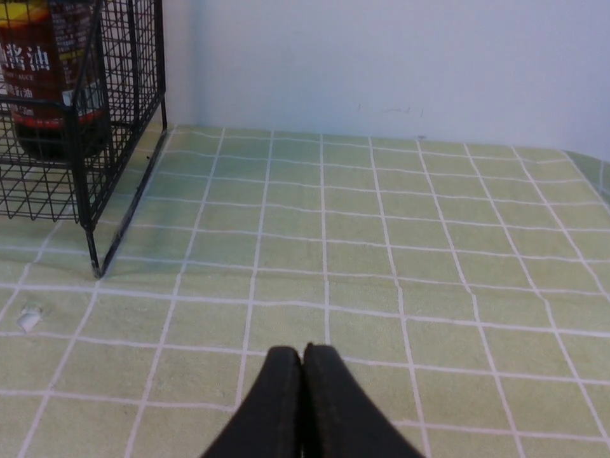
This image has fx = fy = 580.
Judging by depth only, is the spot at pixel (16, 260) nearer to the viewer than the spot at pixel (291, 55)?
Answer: yes
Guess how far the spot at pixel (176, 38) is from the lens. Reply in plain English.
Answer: The camera is 53.9cm from the spot at pixel (176, 38).
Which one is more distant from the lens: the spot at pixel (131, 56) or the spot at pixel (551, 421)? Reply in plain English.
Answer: The spot at pixel (131, 56), it's more distant.
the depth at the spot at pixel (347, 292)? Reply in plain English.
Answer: The camera is 38.9cm from the spot at pixel (347, 292).
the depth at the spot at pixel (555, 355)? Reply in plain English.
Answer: The depth is 35.5cm.
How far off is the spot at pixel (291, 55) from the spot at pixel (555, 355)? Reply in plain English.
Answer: I get 35.1cm.
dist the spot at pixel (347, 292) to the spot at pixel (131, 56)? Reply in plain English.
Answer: It's about 24.7cm.
